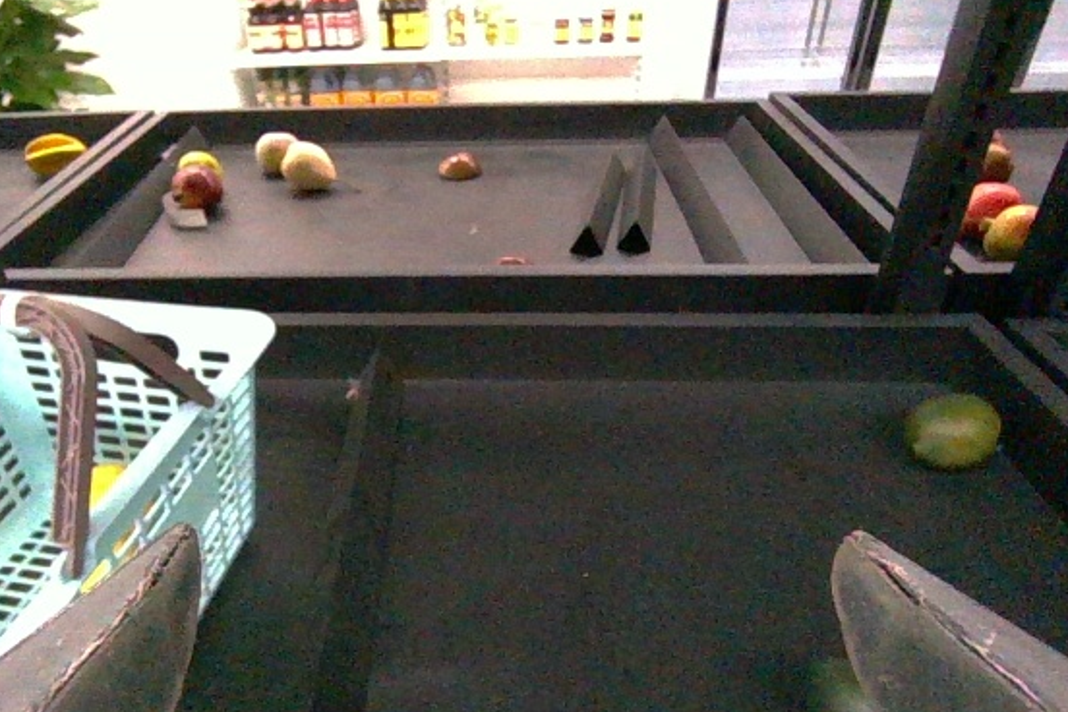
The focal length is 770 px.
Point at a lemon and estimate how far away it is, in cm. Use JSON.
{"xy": [952, 430], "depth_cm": 67.3}
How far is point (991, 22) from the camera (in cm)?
62.3
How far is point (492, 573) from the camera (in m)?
0.620
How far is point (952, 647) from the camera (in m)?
0.078
